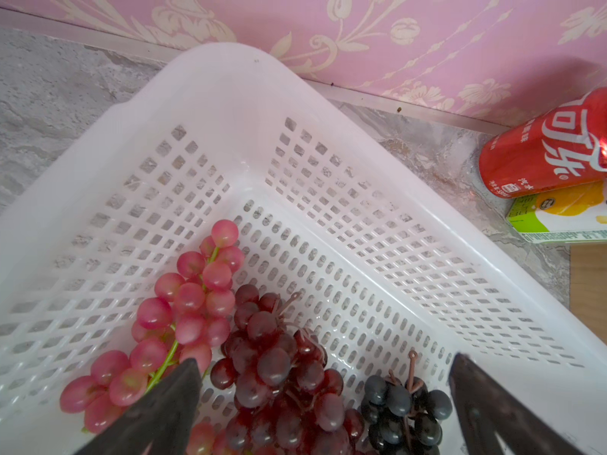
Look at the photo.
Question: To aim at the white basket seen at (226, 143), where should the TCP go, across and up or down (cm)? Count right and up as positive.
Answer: [-6.4, +5.7]

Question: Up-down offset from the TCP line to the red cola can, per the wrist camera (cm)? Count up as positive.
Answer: +5.6

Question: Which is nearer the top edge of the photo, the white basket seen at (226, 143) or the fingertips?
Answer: the white basket seen at (226, 143)

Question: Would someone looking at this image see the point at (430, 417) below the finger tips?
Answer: yes

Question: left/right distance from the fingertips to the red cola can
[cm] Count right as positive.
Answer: +18.9

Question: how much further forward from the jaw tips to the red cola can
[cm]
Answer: 12.4

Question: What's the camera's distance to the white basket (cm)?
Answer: 16.5

